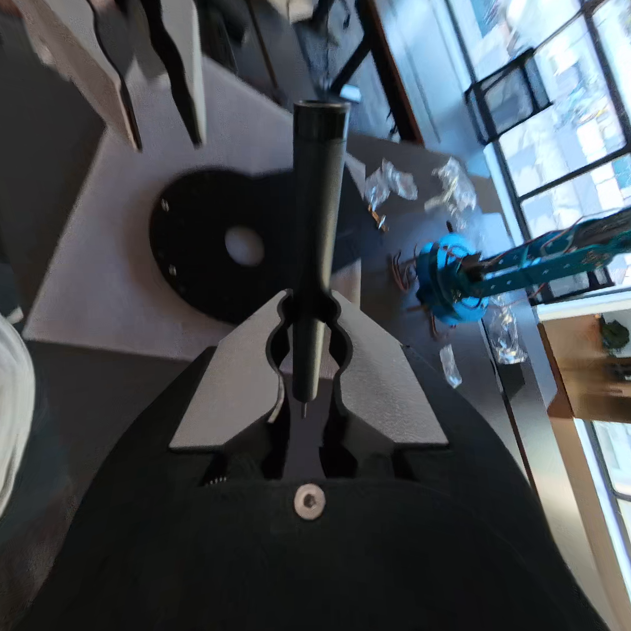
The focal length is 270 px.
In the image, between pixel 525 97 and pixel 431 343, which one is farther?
pixel 525 97

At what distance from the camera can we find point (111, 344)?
0.194 m

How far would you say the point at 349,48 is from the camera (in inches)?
92.35

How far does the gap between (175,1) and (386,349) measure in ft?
0.644

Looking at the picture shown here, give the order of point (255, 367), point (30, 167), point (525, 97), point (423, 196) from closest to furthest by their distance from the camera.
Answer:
point (255, 367) < point (30, 167) < point (423, 196) < point (525, 97)

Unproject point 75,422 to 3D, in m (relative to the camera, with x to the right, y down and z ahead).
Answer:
(-0.159, 0.071, 0.177)

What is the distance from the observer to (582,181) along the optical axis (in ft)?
8.253

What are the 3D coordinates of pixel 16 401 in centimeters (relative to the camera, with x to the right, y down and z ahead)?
(-18.3, 5.3, 16.3)

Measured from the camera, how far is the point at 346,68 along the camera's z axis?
1.933 m

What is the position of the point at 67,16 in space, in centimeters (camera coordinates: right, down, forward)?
(-9.9, -12.0, 10.7)

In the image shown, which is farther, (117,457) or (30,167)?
(30,167)

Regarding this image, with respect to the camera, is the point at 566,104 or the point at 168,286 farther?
the point at 566,104

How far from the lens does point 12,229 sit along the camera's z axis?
0.583 feet

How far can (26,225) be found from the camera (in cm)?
18.2

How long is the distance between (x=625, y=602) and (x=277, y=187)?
5.165 metres

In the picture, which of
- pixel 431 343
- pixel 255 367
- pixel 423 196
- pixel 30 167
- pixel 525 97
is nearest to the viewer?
pixel 255 367

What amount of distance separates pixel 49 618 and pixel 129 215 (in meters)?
0.241

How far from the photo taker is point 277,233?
0.933 feet

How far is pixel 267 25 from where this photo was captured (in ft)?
2.811

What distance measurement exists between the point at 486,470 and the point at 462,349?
1.490 feet

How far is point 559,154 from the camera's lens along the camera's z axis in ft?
8.526

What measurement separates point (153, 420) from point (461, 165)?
0.737 meters

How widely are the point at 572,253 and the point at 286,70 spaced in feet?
3.311
